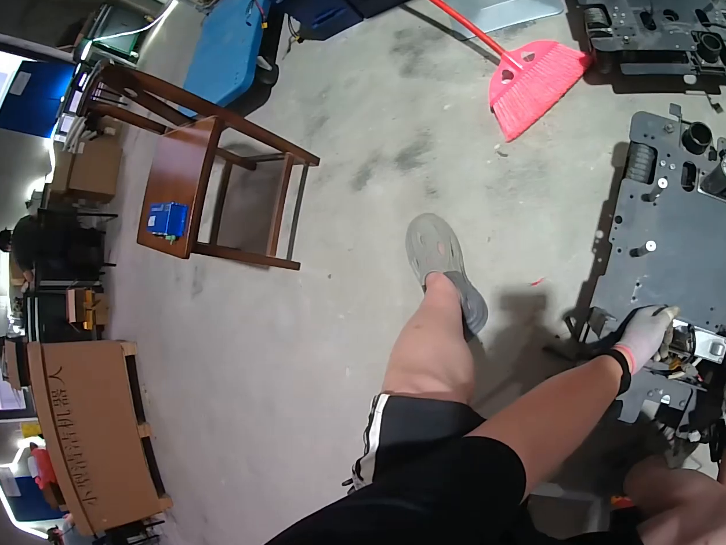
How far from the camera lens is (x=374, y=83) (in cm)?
98.5

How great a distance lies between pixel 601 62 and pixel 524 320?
60.9cm

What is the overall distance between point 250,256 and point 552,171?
85.8 centimetres

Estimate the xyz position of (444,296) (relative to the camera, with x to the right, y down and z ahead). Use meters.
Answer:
(0.149, 0.045, 0.645)

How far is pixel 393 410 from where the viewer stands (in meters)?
0.349

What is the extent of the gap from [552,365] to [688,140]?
0.554 metres

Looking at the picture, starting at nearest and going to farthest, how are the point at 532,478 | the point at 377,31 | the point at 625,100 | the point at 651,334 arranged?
the point at 532,478
the point at 651,334
the point at 625,100
the point at 377,31

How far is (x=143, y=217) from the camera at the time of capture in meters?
0.961

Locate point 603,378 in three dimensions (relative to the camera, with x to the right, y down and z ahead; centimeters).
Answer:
(29.8, 13.9, 36.2)

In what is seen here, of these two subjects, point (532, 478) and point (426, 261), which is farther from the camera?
point (426, 261)

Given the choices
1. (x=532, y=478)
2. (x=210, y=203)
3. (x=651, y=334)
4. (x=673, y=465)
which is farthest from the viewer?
(x=210, y=203)

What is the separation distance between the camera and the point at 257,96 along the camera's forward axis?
4.076 ft

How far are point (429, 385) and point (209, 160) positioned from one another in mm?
706

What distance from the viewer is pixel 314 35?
1.080 metres

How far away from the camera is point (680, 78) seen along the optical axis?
1.569 feet

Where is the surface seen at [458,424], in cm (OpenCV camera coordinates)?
(9.7, 16.3, 34.4)

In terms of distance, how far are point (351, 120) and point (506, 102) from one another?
1.595ft

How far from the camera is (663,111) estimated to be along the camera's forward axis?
1.710 ft

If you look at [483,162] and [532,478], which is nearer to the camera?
[532,478]

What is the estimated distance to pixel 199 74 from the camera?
121.5 centimetres

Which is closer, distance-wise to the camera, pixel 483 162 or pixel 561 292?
pixel 561 292

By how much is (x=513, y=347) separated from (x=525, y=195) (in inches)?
13.67

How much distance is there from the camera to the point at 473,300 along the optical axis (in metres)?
0.753
